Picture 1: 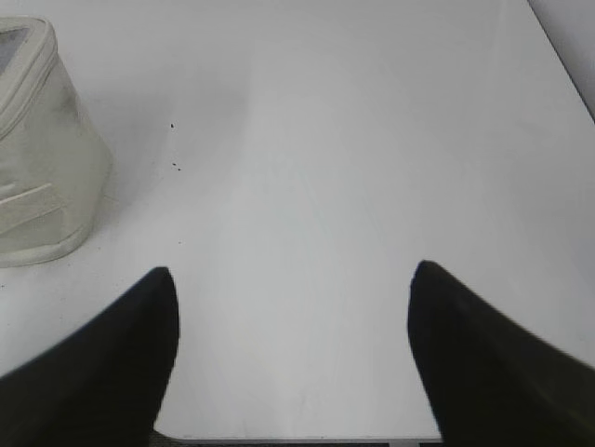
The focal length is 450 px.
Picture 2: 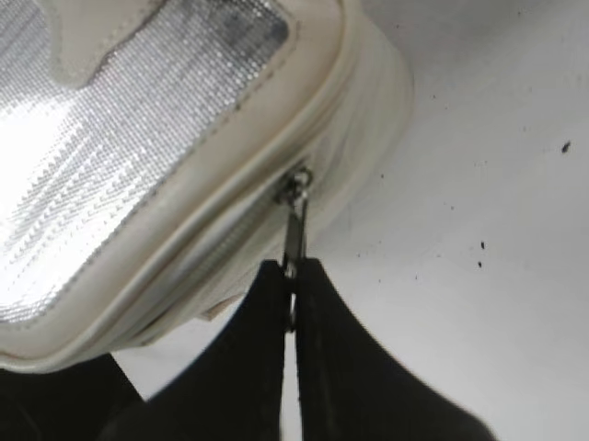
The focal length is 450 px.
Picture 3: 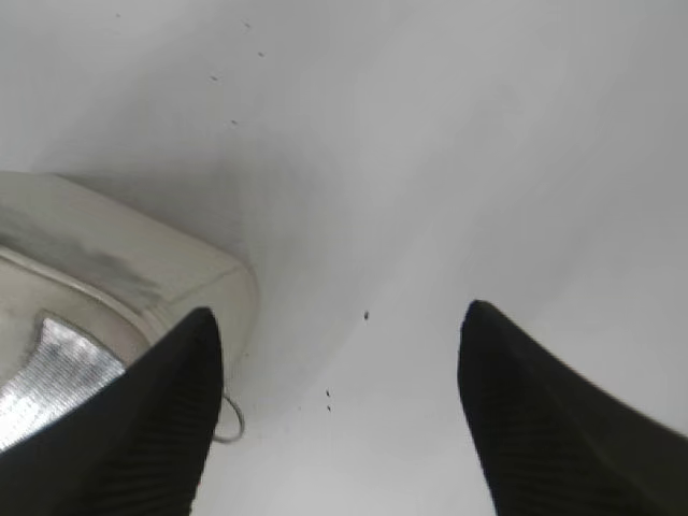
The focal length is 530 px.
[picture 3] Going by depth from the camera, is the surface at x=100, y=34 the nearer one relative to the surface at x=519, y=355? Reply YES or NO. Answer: NO
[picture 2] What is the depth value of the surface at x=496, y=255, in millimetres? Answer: From where the picture was taken, the surface at x=496, y=255 is about 183 mm away.
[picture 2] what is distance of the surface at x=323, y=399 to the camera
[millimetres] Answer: Measured from the camera, the surface at x=323, y=399 is 63 mm away.
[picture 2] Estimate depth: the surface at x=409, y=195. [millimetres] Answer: Seen from the camera, the surface at x=409, y=195 lies at a depth of 193 mm.
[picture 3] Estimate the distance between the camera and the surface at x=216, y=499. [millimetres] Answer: Looking through the camera, the surface at x=216, y=499 is about 303 mm away.
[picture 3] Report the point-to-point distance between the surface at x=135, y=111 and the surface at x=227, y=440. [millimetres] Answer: The real-world distance between the surface at x=135, y=111 and the surface at x=227, y=440 is approximately 195 mm.
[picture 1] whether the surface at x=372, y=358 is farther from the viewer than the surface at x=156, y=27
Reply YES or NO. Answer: NO
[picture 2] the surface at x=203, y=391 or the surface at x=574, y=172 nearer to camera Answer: Between the surface at x=203, y=391 and the surface at x=574, y=172, the one more in the foreground is the surface at x=203, y=391.
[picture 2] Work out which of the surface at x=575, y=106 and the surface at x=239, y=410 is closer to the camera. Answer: Between the surface at x=575, y=106 and the surface at x=239, y=410, the lens is nearest to the surface at x=239, y=410.
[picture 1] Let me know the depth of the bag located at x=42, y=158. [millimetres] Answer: The camera is separated from the bag located at x=42, y=158 by 349 mm.
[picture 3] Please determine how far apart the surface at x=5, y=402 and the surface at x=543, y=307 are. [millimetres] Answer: The surface at x=5, y=402 and the surface at x=543, y=307 sit about 245 mm from each other.
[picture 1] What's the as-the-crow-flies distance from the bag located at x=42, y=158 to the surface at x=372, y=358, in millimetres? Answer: Between the bag located at x=42, y=158 and the surface at x=372, y=358, the distance is 290 mm.
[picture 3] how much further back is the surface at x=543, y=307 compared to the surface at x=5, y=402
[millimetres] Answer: The surface at x=543, y=307 is farther from the camera than the surface at x=5, y=402 by 106 mm.
